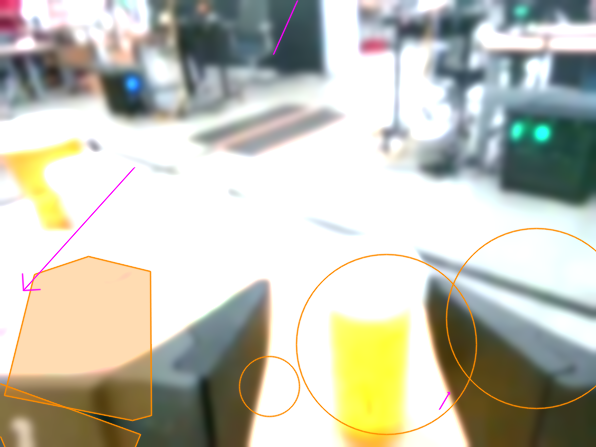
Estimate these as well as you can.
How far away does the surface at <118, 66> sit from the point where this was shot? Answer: 4.53 m
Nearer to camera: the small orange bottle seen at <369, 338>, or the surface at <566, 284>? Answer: the small orange bottle seen at <369, 338>
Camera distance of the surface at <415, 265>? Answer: 0.11 m
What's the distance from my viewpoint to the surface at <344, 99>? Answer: 4.55 m
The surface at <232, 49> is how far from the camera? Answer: 5.09 m
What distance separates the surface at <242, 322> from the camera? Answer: 0.08 m
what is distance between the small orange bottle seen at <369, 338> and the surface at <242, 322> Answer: 0.04 m
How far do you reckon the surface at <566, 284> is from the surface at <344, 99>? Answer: 3.42 m
